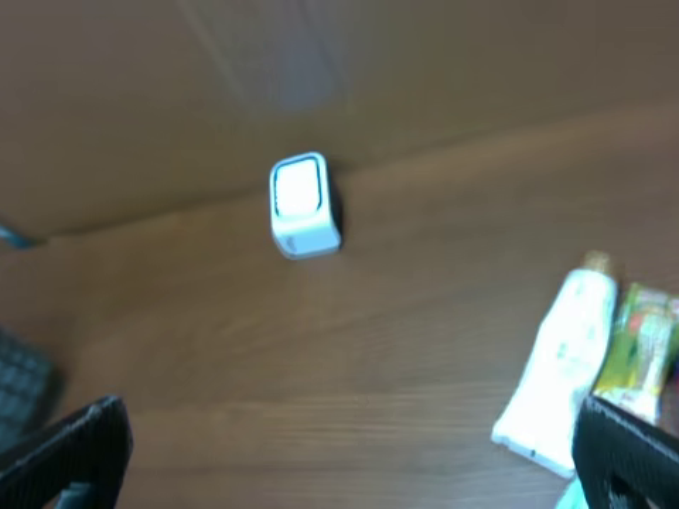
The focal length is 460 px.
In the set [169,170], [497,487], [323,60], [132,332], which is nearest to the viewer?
[497,487]

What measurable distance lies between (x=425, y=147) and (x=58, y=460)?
0.695 metres

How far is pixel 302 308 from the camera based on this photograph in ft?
2.070

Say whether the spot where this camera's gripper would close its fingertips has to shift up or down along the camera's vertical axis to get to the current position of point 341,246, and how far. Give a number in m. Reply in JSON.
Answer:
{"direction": "up", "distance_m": 0.046}

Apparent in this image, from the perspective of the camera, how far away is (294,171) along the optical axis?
2.188 feet

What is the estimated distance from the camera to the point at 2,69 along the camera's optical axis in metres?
0.667

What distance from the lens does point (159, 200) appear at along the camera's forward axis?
87.4 centimetres

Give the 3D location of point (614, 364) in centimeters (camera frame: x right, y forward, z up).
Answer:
(25.4, 41.6, -10.1)

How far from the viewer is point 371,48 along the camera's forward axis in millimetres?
590

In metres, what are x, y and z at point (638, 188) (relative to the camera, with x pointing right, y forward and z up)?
(0.361, 0.541, 0.079)

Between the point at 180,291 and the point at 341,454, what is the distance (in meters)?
0.390

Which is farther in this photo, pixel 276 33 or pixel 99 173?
pixel 99 173

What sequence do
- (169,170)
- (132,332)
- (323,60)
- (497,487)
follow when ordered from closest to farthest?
(497,487) → (323,60) → (132,332) → (169,170)

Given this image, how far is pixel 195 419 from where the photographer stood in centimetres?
59.5

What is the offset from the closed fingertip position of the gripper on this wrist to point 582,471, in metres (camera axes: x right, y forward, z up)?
(0.047, -0.004, -0.010)

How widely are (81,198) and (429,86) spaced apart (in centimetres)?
68.7

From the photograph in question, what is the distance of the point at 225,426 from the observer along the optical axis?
0.573 meters

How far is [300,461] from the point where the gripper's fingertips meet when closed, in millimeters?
463

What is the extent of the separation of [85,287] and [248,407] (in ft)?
1.526

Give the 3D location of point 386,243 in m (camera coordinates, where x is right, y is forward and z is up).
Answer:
(0.067, 0.640, 0.015)

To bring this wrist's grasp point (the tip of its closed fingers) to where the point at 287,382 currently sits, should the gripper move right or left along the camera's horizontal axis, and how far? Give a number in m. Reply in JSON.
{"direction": "left", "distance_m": 0.066}

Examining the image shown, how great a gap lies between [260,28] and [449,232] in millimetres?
358

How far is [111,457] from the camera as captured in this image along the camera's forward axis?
3.51 inches

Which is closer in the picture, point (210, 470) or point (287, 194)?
point (210, 470)

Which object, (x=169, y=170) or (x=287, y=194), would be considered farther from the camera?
(x=169, y=170)

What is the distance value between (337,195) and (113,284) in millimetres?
442

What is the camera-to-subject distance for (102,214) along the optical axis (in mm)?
927
